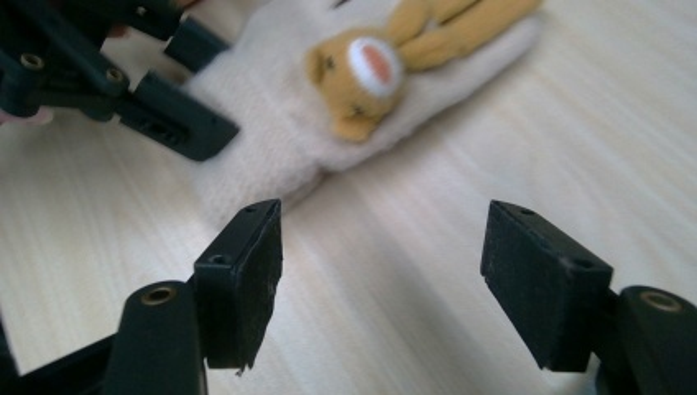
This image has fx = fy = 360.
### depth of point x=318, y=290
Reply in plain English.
Somewhere near 16.0 centimetres.

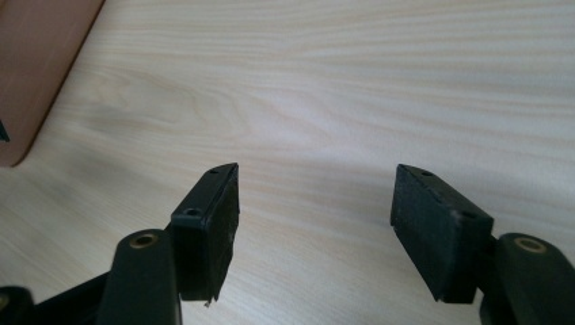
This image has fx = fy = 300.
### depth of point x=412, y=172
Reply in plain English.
Somewhere near 9.1 centimetres.

